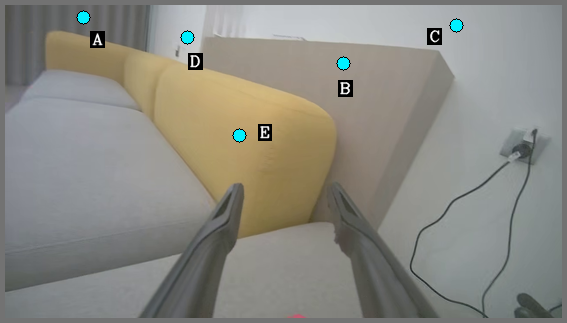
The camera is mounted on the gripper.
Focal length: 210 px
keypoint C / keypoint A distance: 3556 mm
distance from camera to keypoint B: 710 mm
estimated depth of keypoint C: 674 mm
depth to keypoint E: 591 mm
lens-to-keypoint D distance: 1697 mm
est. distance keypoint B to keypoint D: 1576 mm
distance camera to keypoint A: 2288 mm
